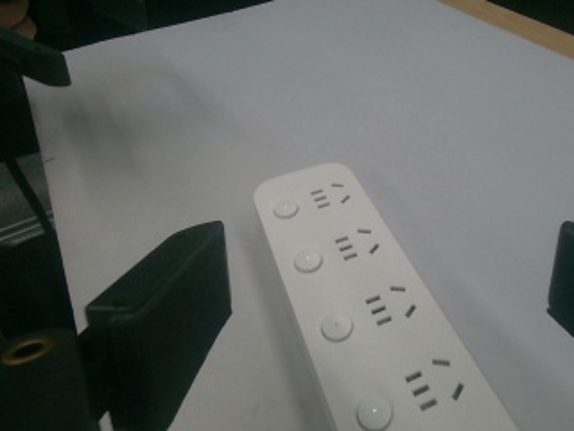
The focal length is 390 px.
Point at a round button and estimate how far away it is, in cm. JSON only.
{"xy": [373, 408], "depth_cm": 16.3}
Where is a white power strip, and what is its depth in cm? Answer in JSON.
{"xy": [397, 372], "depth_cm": 17.4}
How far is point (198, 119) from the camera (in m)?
0.362
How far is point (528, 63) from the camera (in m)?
0.417
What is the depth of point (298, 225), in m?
0.232
